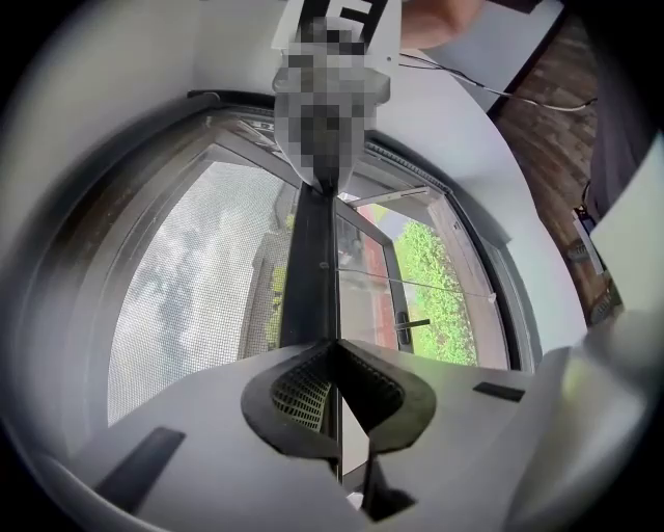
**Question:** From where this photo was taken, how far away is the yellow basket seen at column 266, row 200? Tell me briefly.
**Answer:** I can't answer that: there isn't a yellow basket in the photo.

